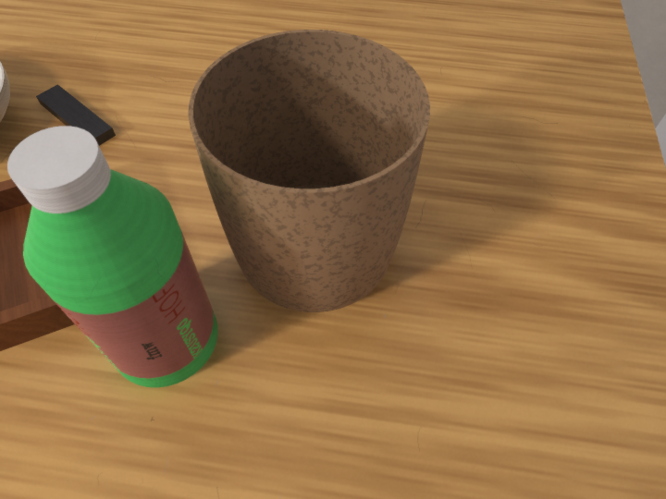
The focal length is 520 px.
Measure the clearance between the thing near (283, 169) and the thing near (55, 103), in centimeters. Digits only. 13
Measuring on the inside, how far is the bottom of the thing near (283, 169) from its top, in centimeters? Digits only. 12
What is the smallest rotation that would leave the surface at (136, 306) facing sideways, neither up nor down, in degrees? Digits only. 1
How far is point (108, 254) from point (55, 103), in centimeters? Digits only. 27
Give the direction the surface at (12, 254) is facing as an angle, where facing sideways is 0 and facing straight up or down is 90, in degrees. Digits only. 90
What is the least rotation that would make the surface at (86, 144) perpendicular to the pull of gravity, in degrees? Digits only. 0
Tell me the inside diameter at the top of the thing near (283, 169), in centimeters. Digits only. 11
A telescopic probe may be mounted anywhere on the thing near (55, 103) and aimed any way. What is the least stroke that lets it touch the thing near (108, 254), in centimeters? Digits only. 14
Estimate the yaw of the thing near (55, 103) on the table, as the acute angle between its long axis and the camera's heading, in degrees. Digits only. 49
